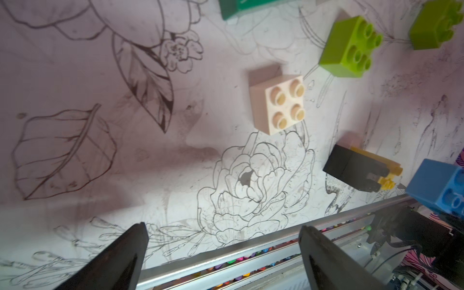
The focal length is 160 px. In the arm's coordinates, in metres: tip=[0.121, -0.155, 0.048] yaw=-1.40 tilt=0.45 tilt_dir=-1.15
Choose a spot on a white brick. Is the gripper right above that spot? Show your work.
White brick: pixel (277, 104)
Spot straight below the gripper: (202, 191)
Offset right in the picture ≈ 0.045 m
Offset up in the picture ≈ 0.065 m
Picture right, in the arm's axes = (cos(yaw), sin(yaw)) = (cos(-1.40), sin(-1.40)) = (0.170, -0.985)
Picture up, in the arm's axes = (-sin(yaw), cos(yaw)) = (0.985, 0.170)
Move = offset right * picture right + offset up * picture up = 0.045 * (0.170, -0.985) + 0.065 * (0.985, 0.170) = (0.072, -0.033) m
New position = tip + move = (0.121, -0.155) + (0.072, -0.033) = (0.193, -0.188) m
Length of the move = sqrt(0.072^2 + (-0.033)^2) = 0.079 m
Lined up (within 0.02 m)? 0.079 >= 0.02, so no
